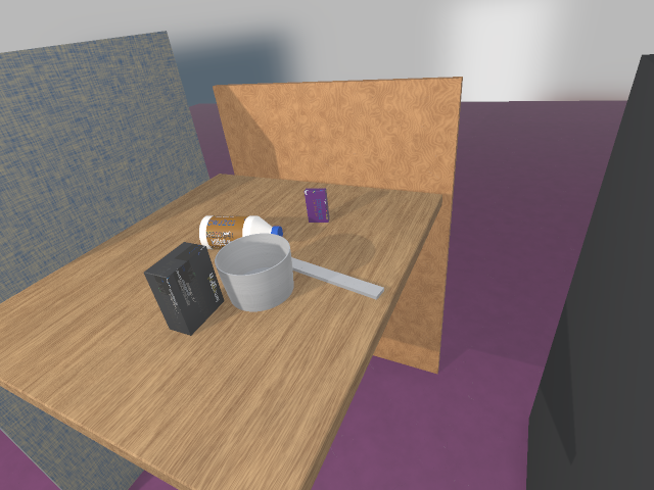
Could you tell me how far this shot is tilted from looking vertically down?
About 58 deg.
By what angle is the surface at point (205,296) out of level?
About 90 deg.
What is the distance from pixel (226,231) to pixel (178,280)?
About 21 cm.
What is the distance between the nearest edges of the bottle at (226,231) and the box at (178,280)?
About 12 cm.
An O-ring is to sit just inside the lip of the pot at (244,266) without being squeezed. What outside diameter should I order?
About 12 cm.
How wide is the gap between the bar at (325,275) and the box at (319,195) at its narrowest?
About 13 cm.
